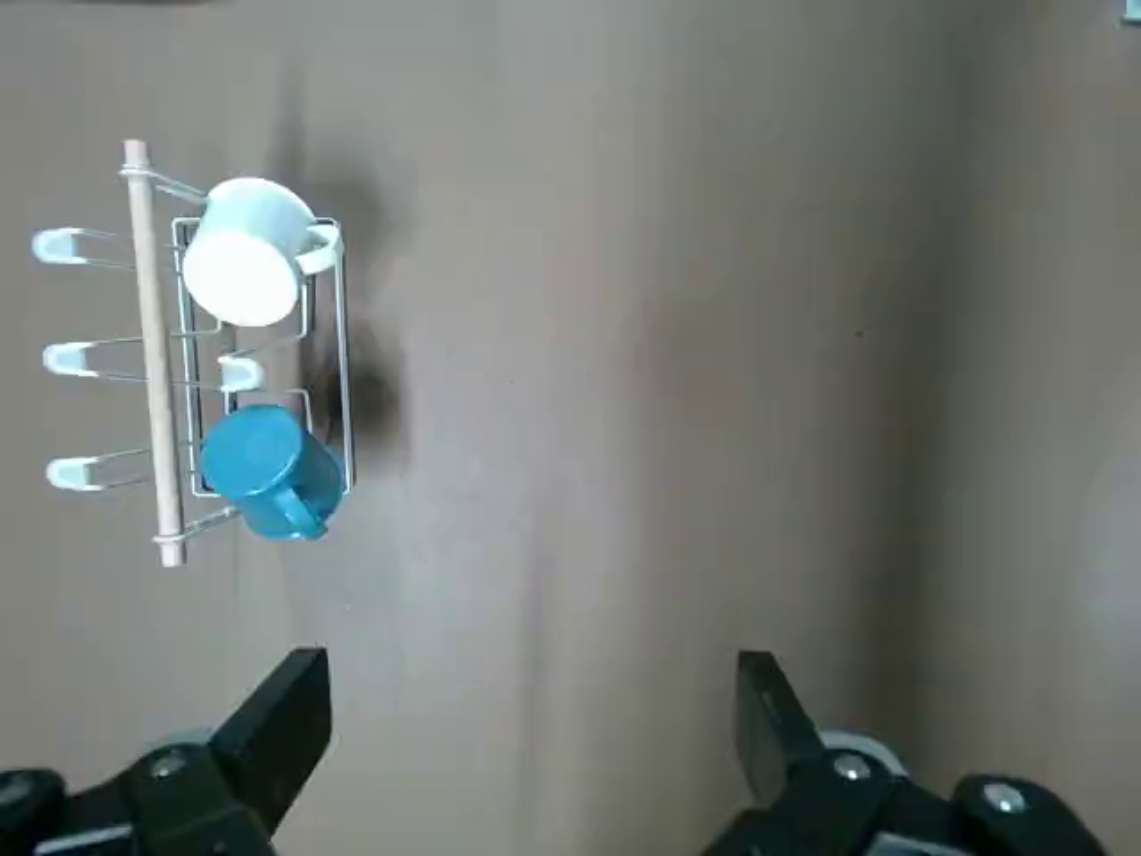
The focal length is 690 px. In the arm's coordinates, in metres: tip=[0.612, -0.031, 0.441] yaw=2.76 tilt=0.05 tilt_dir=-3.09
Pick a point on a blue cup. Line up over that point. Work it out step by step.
Blue cup: pixel (271, 471)
Spot straight below the gripper: (549, 443)
Error right in the image ~ -0.169 m
Error up in the image ~ 0.003 m
Image right, in the arm's axes = (cos(yaw), sin(yaw)) = (cos(2.76), sin(2.76)) = (-0.928, 0.372)
Image up, in the arm's axes = (-sin(yaw), cos(yaw)) = (-0.372, -0.928)
Move = error right * image right + error up * image up = -0.169 * (-0.928, 0.372) + 0.003 * (-0.372, -0.928) = (0.156, -0.066) m
Target = tip + move = (0.612, -0.031) + (0.156, -0.066) = (0.768, -0.097) m
Length of the move = sqrt(0.156**2 + (-0.066)**2) = 0.169 m
Lined up before the move (within 0.02 m)? 0.169 >= 0.02, so no
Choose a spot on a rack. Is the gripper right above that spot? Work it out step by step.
Rack: pixel (155, 355)
Spot straight below the gripper: (549, 443)
Error right in the image ~ -0.229 m
Error up in the image ~ 0.074 m
Image right, in the arm's axes = (cos(yaw), sin(yaw)) = (cos(2.76), sin(2.76)) = (-0.928, 0.372)
Image up, in the arm's axes = (-sin(yaw), cos(yaw)) = (-0.372, -0.928)
Move = error right * image right + error up * image up = -0.229 * (-0.928, 0.372) + 0.074 * (-0.372, -0.928) = (0.185, -0.154) m
Target = tip + move = (0.612, -0.031) + (0.185, -0.154) = (0.797, -0.185) m
Length of the move = sqrt(0.185**2 + (-0.154)**2) = 0.241 m
Lined up (within 0.02 m)? 0.241 >= 0.02, so no
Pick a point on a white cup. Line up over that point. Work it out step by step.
White cup: pixel (254, 250)
Spot straight below the gripper: (549, 443)
Error right in the image ~ -0.171 m
Error up in the image ~ 0.136 m
Image right, in the arm's axes = (cos(yaw), sin(yaw)) = (cos(2.76), sin(2.76)) = (-0.928, 0.372)
Image up, in the arm's axes = (-sin(yaw), cos(yaw)) = (-0.372, -0.928)
Move = error right * image right + error up * image up = -0.171 * (-0.928, 0.372) + 0.136 * (-0.372, -0.928) = (0.108, -0.190) m
Target = tip + move = (0.612, -0.031) + (0.108, -0.190) = (0.720, -0.221) m
Length of the move = sqrt(0.108**2 + (-0.190)**2) = 0.219 m
Lined up before the move (within 0.02 m)? 0.219 >= 0.02, so no
